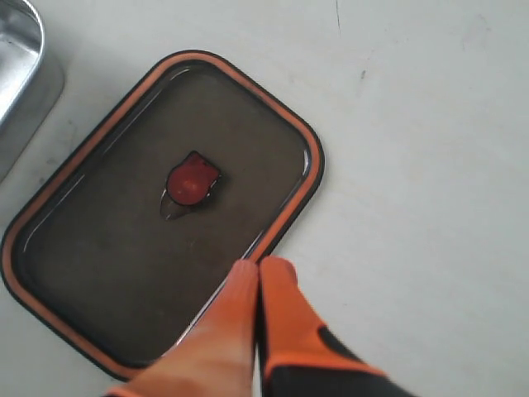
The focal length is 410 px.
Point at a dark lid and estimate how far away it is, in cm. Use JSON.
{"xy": [108, 273], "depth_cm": 29.1}
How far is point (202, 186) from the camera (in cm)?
29.9
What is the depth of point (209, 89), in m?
0.320
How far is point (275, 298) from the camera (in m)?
0.092
